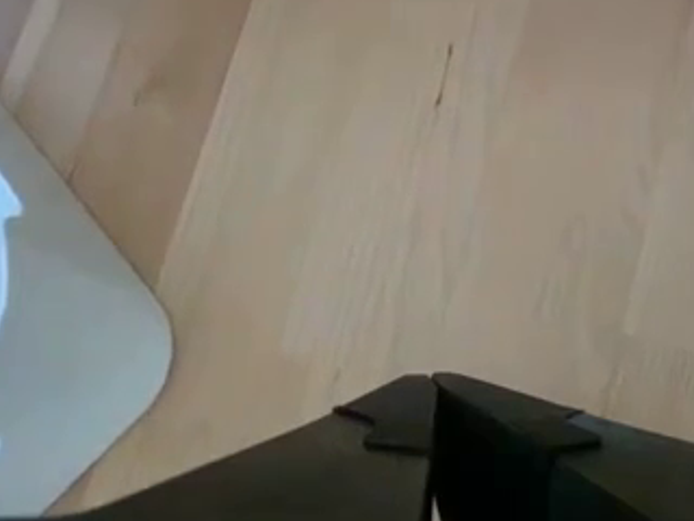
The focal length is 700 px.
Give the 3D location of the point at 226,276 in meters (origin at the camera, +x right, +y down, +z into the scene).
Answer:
(-0.039, 0.006, 0.229)

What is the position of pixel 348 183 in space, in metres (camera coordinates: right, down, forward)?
(0.000, -0.024, 0.227)

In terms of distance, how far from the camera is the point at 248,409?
21.2 centimetres

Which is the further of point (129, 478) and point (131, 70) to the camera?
point (131, 70)

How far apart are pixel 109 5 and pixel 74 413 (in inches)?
6.65

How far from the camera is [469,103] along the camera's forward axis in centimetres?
22.4

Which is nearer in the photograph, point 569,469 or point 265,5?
point 569,469

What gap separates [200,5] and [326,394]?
0.155 metres

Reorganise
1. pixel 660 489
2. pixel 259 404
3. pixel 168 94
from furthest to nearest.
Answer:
pixel 168 94 > pixel 259 404 > pixel 660 489

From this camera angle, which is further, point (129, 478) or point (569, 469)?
point (129, 478)

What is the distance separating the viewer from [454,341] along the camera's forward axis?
0.660 feet

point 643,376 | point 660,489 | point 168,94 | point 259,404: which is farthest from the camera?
point 168,94

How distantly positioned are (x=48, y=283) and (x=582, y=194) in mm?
145

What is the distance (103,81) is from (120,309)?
114mm

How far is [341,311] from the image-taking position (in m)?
0.214

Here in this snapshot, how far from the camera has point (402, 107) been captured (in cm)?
23.0

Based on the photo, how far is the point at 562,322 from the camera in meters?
0.195

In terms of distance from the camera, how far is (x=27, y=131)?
272 millimetres

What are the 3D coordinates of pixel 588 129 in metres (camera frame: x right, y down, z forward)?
(0.072, -0.039, 0.210)

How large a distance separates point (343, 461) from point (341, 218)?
0.164m

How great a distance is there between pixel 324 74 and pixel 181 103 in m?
0.054

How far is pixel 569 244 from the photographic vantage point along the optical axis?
201mm

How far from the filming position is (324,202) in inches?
8.93
